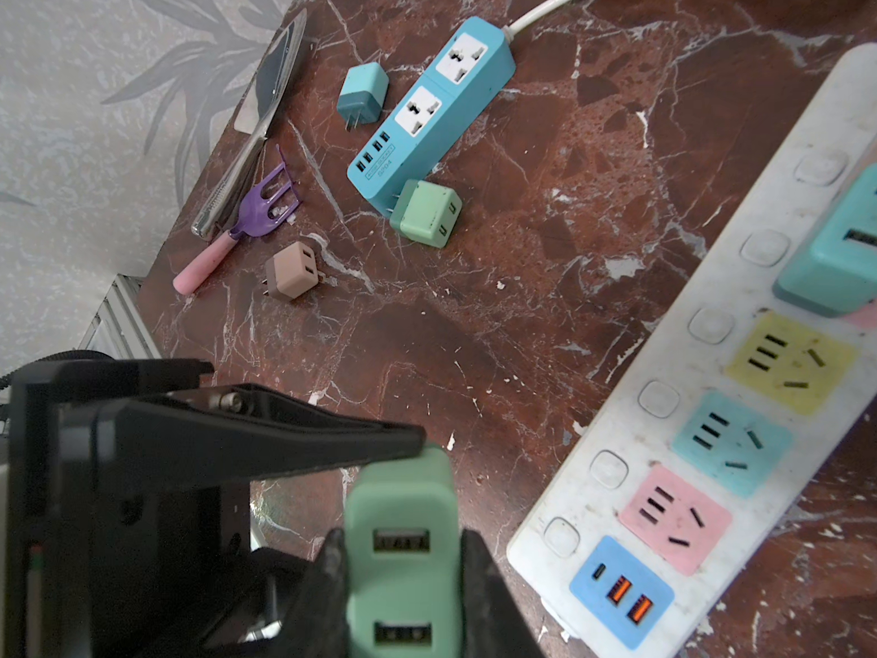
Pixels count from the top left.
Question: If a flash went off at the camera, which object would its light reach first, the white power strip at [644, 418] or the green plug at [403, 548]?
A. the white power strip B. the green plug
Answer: B

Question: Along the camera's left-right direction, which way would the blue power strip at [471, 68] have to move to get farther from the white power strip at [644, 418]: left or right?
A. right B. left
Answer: B

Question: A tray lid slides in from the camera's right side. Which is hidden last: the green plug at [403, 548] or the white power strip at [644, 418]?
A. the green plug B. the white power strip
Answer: A

